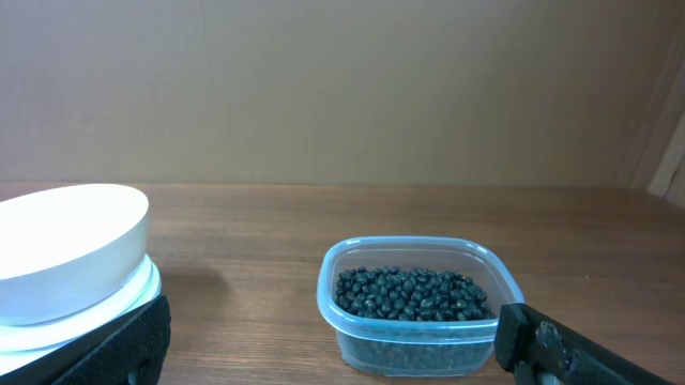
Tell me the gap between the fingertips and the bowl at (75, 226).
around 41.1 cm

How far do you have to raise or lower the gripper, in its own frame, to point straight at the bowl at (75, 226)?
12.2 cm down

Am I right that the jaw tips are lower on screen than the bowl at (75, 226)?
yes

